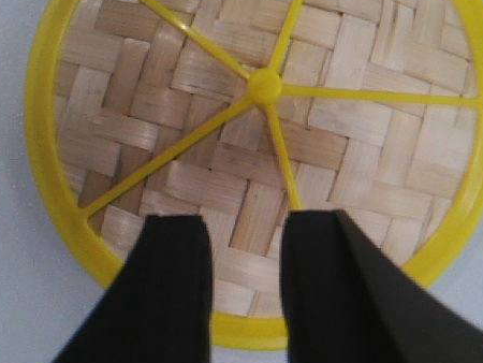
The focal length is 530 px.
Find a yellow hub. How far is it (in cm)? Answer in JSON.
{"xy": [264, 86], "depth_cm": 21.9}
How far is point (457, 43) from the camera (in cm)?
24.0
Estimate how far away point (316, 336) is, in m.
0.080
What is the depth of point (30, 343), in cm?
24.8
